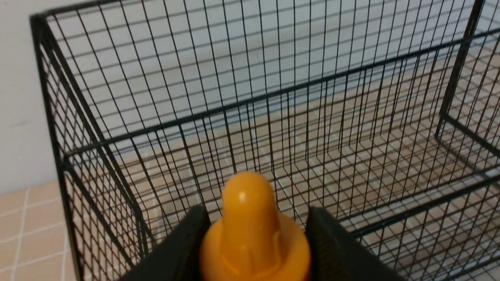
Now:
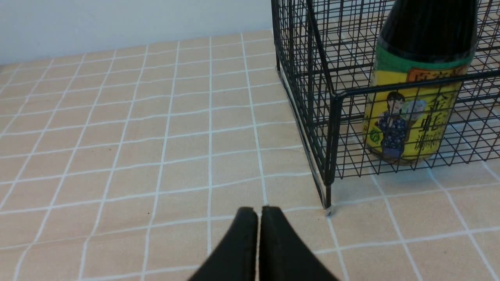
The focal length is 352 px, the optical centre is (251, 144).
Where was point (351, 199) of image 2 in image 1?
out of view
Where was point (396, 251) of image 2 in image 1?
out of view
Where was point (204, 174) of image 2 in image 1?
out of view
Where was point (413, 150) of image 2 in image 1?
out of view
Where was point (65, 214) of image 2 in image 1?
out of view
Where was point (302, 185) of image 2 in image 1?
out of view
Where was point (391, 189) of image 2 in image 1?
out of view
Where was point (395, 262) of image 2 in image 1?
out of view
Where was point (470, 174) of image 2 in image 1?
out of view
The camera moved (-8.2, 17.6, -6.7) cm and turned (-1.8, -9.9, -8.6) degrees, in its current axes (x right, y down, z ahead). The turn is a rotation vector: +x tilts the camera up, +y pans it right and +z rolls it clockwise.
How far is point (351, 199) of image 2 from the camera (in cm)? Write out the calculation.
Same point in image 1: out of view, so can't triangulate
Depth by eye ≈ 30.7 cm
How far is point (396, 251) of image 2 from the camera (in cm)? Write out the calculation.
Same point in image 1: out of view, so can't triangulate
Depth by eye ≈ 26.7 cm
